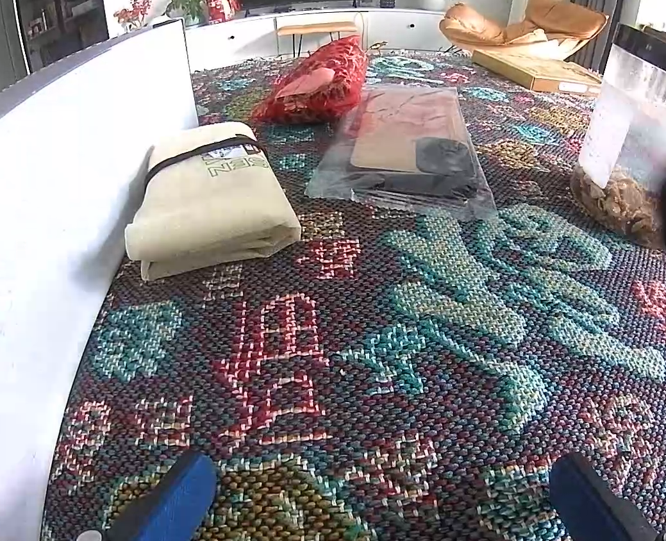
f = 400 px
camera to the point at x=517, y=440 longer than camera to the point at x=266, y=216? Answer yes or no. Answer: No
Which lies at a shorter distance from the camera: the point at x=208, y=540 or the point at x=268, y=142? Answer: The point at x=208, y=540
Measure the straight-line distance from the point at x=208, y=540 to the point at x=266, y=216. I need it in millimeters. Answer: About 118 millimetres
